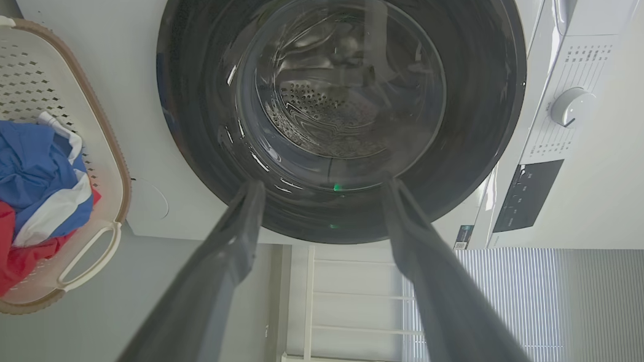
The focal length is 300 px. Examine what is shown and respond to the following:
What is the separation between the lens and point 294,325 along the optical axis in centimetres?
208.1

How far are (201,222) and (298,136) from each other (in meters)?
0.27

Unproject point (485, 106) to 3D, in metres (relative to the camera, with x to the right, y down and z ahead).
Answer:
(0.225, -0.103, 0.401)

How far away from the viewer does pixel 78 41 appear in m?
0.43

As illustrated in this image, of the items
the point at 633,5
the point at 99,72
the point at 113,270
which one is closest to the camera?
the point at 633,5

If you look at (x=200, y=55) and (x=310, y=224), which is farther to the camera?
(x=310, y=224)

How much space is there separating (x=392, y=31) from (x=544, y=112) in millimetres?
257

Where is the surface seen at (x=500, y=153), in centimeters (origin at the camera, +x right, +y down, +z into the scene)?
(26.0, -4.0, 42.6)

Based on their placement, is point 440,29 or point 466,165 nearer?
point 440,29

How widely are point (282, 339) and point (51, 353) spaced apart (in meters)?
1.67

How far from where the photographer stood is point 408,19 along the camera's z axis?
380 millimetres

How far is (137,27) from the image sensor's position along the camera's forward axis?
1.339 ft

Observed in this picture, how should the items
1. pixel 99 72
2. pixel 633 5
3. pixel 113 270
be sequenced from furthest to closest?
pixel 113 270 > pixel 99 72 > pixel 633 5

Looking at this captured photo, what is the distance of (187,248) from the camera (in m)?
0.94

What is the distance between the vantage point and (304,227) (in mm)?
550

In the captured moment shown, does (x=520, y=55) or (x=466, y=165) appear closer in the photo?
(x=520, y=55)

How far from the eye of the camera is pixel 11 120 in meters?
0.42

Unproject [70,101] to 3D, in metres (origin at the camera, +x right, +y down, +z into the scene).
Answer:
(-0.346, -0.110, 0.413)

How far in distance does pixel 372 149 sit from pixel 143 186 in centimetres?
43.6

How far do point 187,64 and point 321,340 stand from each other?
2036 millimetres

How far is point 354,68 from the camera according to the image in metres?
0.45

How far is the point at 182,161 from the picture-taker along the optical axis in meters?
0.54

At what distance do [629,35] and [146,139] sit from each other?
0.74 metres
